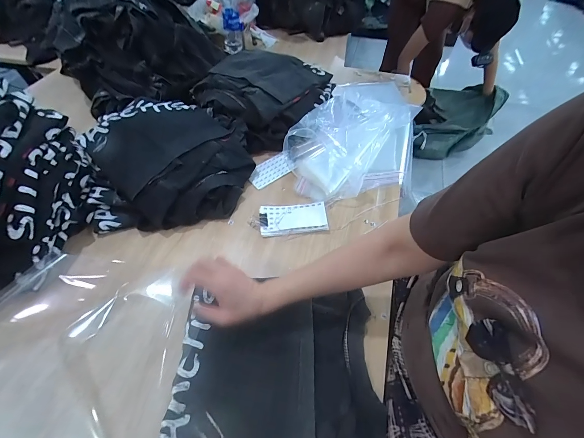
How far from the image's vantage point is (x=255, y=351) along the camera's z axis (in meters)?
0.428

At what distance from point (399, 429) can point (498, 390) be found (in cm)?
24.0

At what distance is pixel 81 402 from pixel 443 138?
6.294 ft

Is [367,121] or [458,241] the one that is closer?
[458,241]

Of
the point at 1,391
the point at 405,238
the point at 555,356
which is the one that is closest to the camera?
the point at 555,356

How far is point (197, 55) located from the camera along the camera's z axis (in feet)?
2.741

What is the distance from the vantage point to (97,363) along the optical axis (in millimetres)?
421

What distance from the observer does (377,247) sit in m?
0.368

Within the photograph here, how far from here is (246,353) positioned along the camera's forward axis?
1.396 feet

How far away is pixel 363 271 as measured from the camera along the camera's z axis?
0.380 metres

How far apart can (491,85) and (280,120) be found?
157.6 centimetres

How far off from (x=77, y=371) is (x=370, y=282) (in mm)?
454

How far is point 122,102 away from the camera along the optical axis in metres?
0.732

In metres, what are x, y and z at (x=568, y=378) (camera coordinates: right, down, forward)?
(0.175, 0.100, 0.172)

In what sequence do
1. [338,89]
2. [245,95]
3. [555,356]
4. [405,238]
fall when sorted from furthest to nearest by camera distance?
1. [338,89]
2. [245,95]
3. [405,238]
4. [555,356]

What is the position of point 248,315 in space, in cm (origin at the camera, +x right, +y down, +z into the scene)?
(-6.5, 14.4, 40.6)

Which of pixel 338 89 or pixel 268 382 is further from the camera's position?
pixel 338 89

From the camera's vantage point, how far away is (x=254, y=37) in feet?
3.861

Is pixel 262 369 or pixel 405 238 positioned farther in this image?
pixel 262 369

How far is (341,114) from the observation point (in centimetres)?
70.3

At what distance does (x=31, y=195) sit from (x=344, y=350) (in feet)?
1.890

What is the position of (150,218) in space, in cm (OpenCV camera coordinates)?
(-27.9, -0.1, 53.8)

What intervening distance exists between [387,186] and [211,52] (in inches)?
26.83
